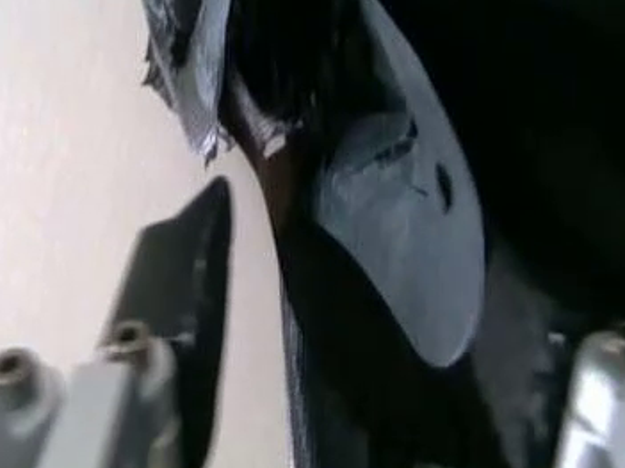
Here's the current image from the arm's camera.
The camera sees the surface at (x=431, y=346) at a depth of 5.0 in.
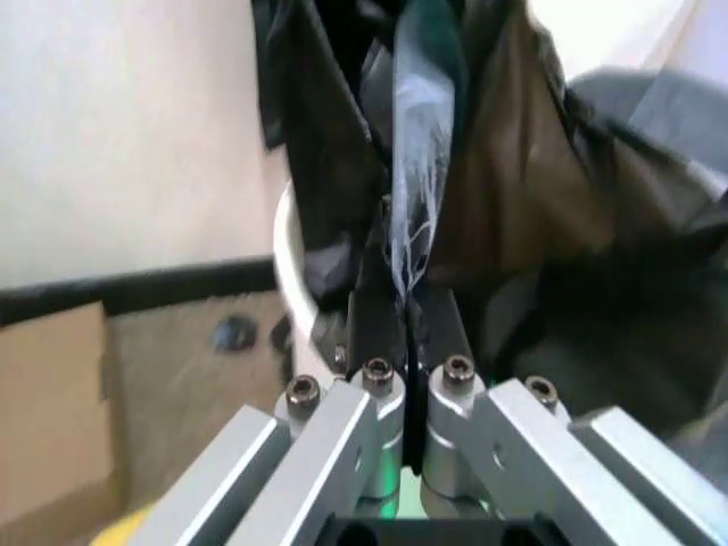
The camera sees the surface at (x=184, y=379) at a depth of 18.6 in.
